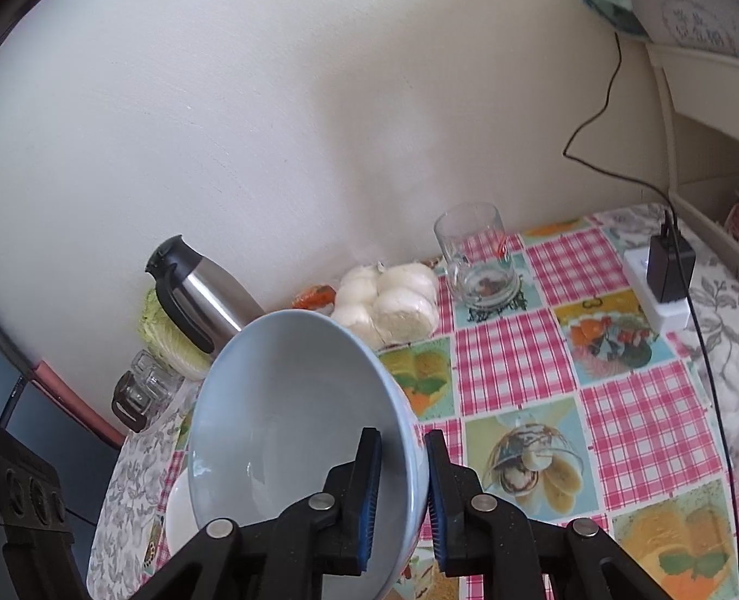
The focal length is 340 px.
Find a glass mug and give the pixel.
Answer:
(475, 254)

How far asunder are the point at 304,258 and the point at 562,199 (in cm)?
48.3

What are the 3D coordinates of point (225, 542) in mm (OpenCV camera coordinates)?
(-35, 54, 57)

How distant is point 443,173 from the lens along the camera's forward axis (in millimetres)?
507

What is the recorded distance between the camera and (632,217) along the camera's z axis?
400mm

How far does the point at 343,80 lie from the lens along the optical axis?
1.387ft

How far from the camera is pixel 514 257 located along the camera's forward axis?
0.46 meters

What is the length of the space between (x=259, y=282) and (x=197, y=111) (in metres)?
0.38

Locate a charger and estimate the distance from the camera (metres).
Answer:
(669, 272), 0.224 metres

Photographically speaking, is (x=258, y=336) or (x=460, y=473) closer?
(x=460, y=473)

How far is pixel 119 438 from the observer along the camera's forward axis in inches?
52.13

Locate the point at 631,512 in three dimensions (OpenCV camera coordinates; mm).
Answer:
(208, 161, 162)

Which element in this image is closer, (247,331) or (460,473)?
(460,473)

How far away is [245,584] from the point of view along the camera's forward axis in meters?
0.06

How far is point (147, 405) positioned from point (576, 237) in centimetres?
96.6

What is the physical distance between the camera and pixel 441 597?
0.19 meters

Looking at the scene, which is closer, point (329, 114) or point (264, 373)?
point (264, 373)

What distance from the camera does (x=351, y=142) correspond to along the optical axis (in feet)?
1.60

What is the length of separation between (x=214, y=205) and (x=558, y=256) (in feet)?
1.93
